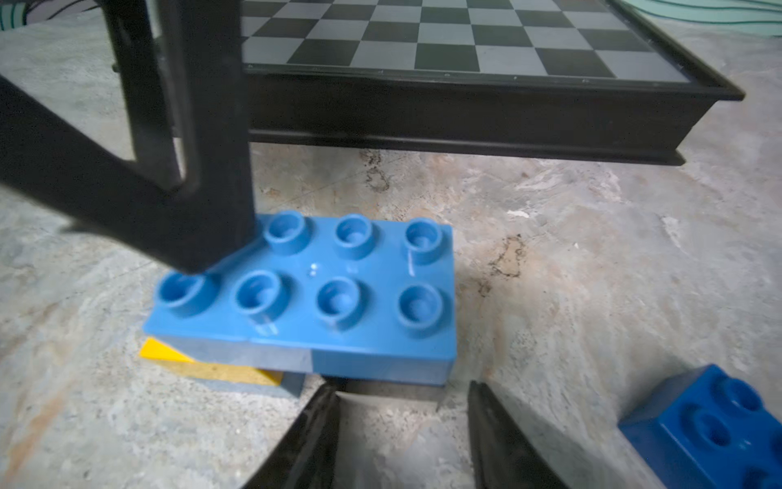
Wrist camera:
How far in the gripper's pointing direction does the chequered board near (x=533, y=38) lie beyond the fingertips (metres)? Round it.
0.18 m
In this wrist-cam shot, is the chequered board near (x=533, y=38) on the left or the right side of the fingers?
Right
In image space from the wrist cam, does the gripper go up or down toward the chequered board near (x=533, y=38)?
Up
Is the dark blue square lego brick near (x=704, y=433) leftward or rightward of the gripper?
Right
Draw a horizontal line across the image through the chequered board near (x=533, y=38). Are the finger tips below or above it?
Below
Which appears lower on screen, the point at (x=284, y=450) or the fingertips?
The point at (x=284, y=450)
